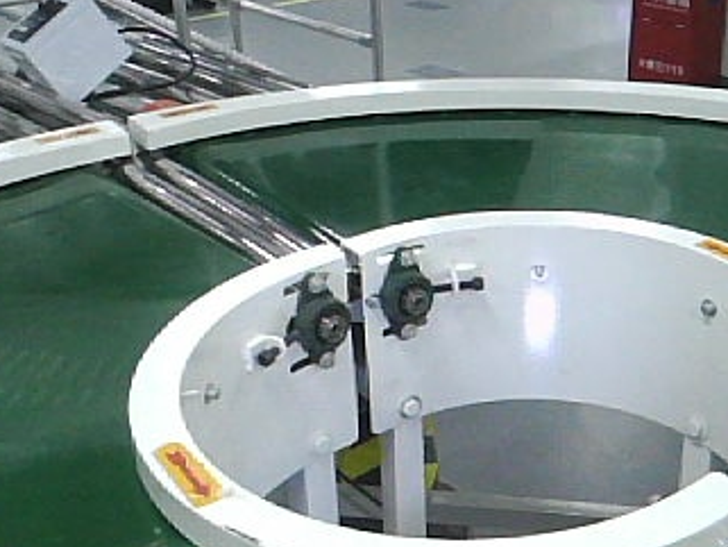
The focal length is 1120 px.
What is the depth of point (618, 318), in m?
1.262
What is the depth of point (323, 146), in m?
1.666
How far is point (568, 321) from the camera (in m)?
1.283
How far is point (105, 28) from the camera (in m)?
1.942
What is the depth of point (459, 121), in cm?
171.5
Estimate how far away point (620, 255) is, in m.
1.228
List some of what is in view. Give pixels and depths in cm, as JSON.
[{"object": "white control box", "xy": [69, 39], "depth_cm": 190.2}]
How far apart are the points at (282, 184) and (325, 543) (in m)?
0.786
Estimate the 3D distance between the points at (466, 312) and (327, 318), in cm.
19.5
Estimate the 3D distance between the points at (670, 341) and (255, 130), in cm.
74.1
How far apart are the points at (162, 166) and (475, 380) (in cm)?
60.6
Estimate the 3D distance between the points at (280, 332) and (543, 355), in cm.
33.5
